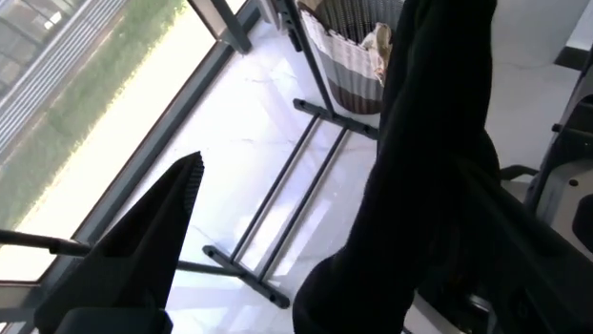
I want to know how far the spot at pixel <353, 138> is from the camera. Report lengths in feet.
4.2

i need the depth for the spot at pixel <324, 250>
Report lengths in feet.
3.8

Figure out whether the spot at pixel <92, 17> or the spot at pixel <308, 90> is nearer the camera.
spot at pixel <92, 17>

How far would I have to move to get from the spot at pixel <308, 90> to the spot at pixel <353, 138> in a straight line in feet?
1.1

What distance is there between the spot at pixel <136, 17> and the spot at pixel <324, 250> in feet?
3.9

camera to the spot at pixel <136, 17> distance pls
Report lengths in feet.
4.1

